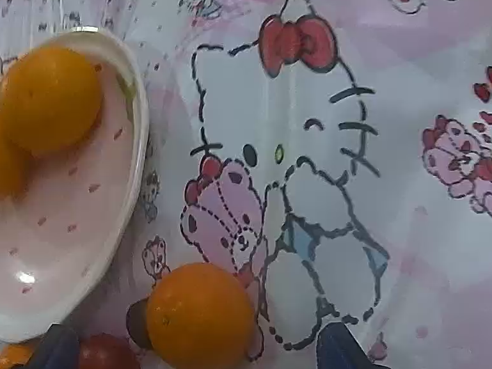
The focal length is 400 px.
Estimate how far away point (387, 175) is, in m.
0.133
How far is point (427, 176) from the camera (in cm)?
12.8
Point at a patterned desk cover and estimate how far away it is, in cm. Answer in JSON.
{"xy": [469, 186], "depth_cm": 11.4}
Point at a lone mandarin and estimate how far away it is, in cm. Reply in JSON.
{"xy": [199, 317], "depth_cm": 13.5}
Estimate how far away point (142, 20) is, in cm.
21.0
